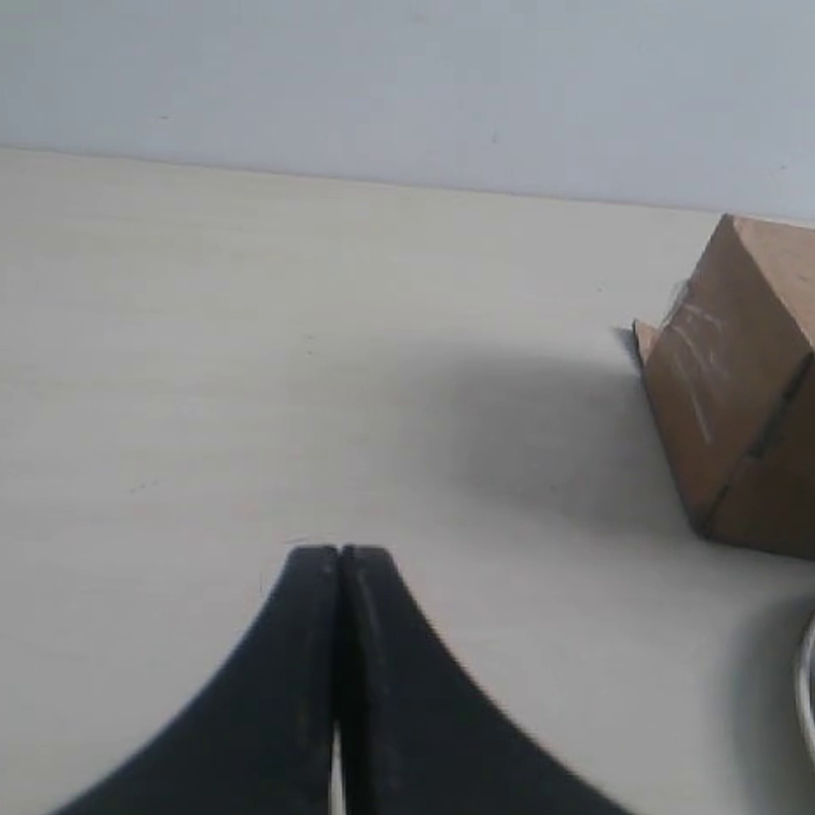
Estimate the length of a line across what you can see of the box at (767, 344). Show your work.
Real span ≈ 16.2 cm
Edges: (767, 222), (767, 550)
Span in the image = 550 - 222 = 328 px
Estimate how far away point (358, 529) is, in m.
0.373
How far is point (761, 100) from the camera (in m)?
0.677
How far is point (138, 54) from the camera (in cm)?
61.9
